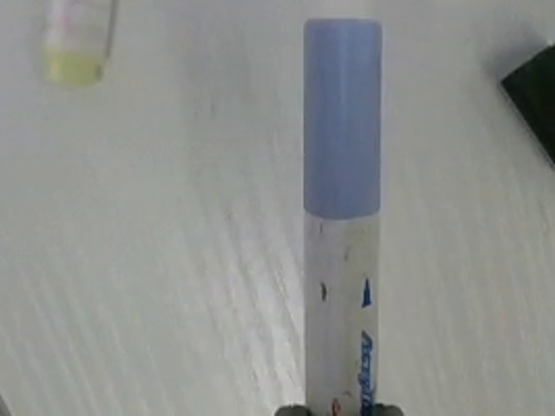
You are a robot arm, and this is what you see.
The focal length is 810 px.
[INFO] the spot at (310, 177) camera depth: 13.1 cm.
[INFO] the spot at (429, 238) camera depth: 17.2 cm.
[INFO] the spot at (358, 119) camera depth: 12.8 cm.
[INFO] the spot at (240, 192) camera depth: 17.8 cm.
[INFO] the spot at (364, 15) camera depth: 16.9 cm.
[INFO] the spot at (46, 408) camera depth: 19.3 cm.
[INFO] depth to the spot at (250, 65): 17.5 cm.
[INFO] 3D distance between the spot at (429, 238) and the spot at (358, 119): 5.2 cm.
